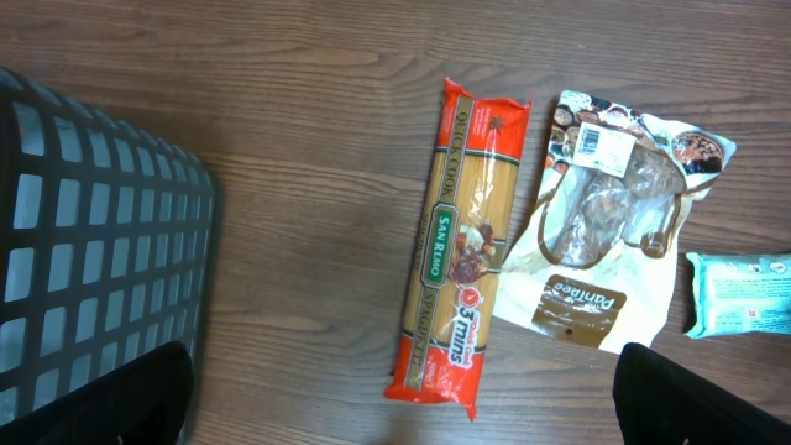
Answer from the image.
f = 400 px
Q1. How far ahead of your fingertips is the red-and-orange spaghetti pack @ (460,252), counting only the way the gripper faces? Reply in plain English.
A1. Depth-wise, along the approach, the red-and-orange spaghetti pack @ (460,252) lies in front of the fingers by 249 millimetres.

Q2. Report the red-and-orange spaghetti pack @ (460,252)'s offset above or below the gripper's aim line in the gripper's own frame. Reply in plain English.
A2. For the arm to point straight at the red-and-orange spaghetti pack @ (460,252), its up/down shift in the gripper's frame is 114 millimetres down.

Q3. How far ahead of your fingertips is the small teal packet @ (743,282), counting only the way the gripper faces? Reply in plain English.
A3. Depth-wise, along the approach, the small teal packet @ (743,282) lies in front of the fingers by 226 millimetres.

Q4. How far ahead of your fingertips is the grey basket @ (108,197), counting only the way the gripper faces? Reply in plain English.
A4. Depth-wise, along the approach, the grey basket @ (108,197) lies in front of the fingers by 154 millimetres.

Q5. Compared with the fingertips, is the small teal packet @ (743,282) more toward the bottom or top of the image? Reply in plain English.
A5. The small teal packet @ (743,282) is closer to the top edge than the fingertips.

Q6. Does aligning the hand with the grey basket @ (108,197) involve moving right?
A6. no

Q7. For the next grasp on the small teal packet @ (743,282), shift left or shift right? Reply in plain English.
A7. To bring the tool in line with the small teal packet @ (743,282), nudge it right.

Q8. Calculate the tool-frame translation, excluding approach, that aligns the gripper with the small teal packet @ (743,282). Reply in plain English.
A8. To line the gripper up with the small teal packet @ (743,282) in its own frame, it should move 309 millimetres right and 131 millimetres down.

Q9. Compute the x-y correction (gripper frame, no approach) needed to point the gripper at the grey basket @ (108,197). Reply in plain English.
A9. Aligning the claw with the grey basket @ (108,197) in the end effector's frame takes 177 millimetres left and 20 millimetres down.

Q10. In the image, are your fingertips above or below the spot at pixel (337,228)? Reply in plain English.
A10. In the image, the fingertips are below the spot at pixel (337,228).

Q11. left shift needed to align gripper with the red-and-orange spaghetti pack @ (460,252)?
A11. no

